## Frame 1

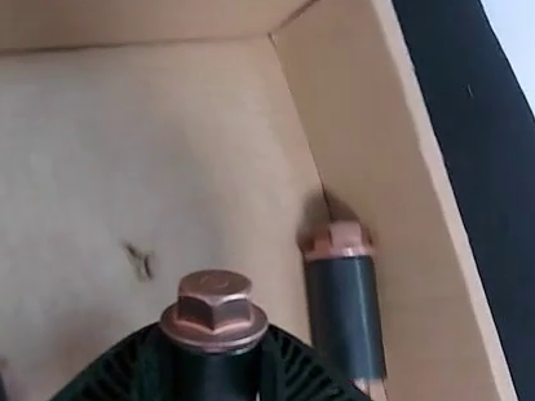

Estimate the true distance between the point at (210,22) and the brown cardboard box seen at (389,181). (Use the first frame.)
The distance is about 2.6 inches.
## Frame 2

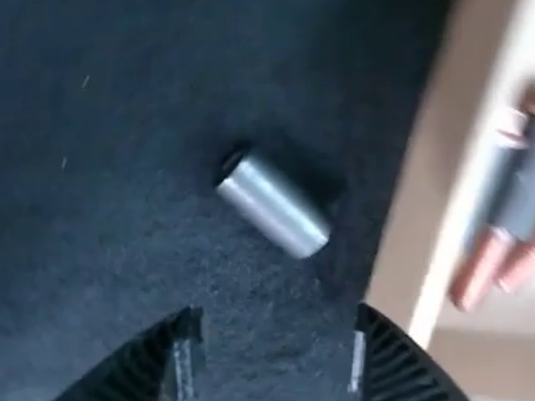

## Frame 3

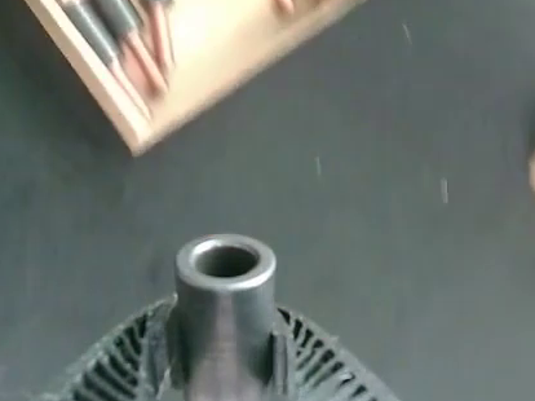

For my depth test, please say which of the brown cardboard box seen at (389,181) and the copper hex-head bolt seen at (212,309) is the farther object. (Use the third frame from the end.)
I'd go with the brown cardboard box.
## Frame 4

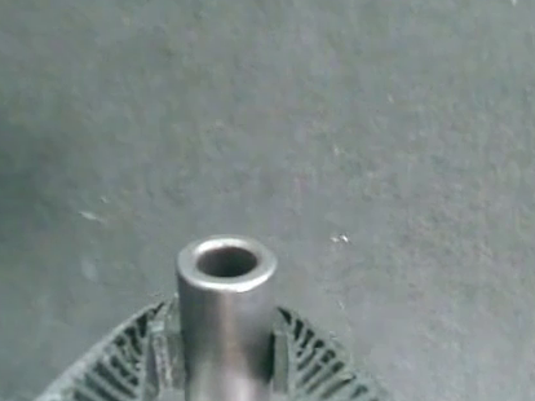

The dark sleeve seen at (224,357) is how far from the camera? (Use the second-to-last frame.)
It's roughly 4.6 inches from the lens.
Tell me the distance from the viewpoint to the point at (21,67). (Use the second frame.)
The point at (21,67) sits about 6.5 inches away.
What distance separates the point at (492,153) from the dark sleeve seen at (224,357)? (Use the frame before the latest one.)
Straight line: 12.8 inches.
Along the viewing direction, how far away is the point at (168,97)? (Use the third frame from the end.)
6.7 inches.
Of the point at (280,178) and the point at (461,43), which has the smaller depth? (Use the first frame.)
Closer: the point at (280,178)
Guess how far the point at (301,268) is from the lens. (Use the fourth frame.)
Close to 8.6 inches.
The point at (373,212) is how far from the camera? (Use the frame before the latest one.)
I'd say 14.1 inches.
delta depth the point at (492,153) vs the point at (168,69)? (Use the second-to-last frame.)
About 2.9 inches.
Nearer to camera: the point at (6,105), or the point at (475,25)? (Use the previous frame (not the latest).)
Looks like the point at (6,105).
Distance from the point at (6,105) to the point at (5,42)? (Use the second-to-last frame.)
About 1.3 inches, straight-line.
